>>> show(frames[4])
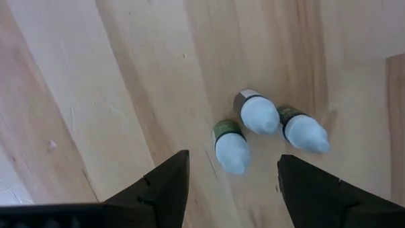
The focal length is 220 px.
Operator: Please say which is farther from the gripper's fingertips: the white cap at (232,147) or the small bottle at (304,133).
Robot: The small bottle.
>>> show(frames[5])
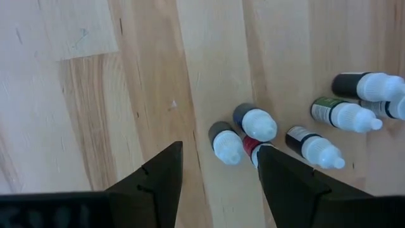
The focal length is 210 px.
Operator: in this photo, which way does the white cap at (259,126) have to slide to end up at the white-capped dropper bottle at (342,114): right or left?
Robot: Right.
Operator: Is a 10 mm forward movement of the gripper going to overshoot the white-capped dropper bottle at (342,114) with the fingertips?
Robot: No.
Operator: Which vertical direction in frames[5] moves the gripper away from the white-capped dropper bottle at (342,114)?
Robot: Down.
